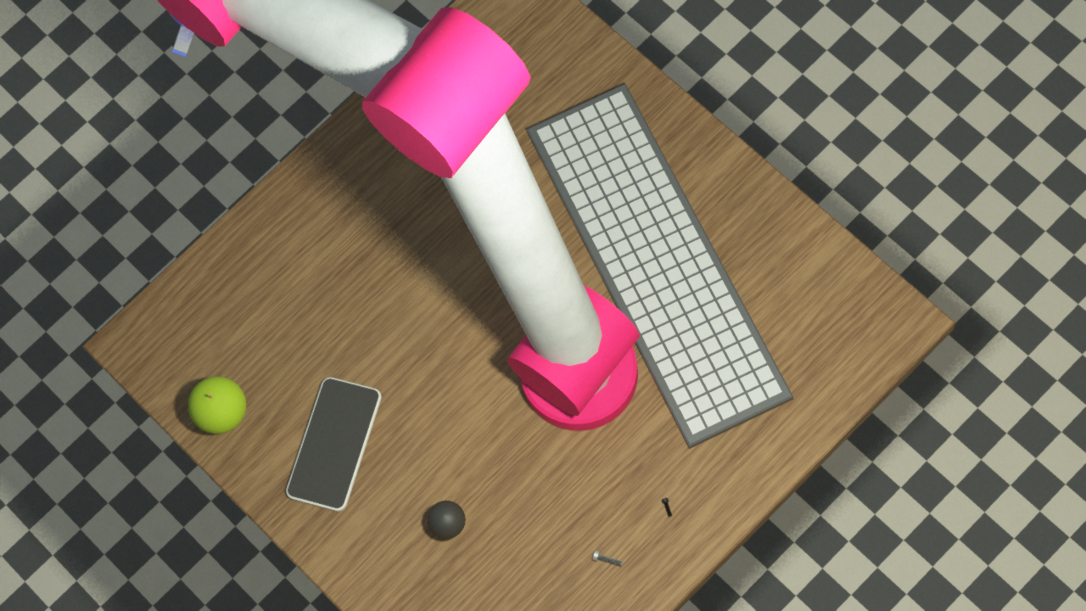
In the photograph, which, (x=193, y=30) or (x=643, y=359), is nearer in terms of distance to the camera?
(x=193, y=30)

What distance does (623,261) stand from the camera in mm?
2503

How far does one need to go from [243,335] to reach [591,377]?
0.444 metres

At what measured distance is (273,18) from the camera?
1.948m

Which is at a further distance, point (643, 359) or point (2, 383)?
point (2, 383)

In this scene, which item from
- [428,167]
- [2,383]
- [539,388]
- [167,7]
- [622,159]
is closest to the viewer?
[428,167]

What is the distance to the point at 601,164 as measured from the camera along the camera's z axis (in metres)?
2.547

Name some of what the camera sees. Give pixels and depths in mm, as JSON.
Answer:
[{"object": "bolt", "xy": [606, 558], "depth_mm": 2398}, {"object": "keyboard", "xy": [659, 266], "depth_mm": 2500}]

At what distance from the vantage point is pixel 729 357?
2.453m

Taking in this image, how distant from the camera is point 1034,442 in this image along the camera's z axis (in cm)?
317.5

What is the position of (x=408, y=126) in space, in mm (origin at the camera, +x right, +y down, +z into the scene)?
(-113, -151, 1837)

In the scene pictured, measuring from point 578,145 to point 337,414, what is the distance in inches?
16.67

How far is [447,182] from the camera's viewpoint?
77.86 inches

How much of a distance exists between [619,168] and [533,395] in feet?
0.977

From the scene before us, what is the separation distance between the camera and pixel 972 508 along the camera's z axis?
315.1cm

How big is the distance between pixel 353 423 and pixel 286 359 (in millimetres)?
116

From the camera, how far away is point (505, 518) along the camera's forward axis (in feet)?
7.978

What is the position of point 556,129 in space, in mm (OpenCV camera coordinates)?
(15, -207, 2566)
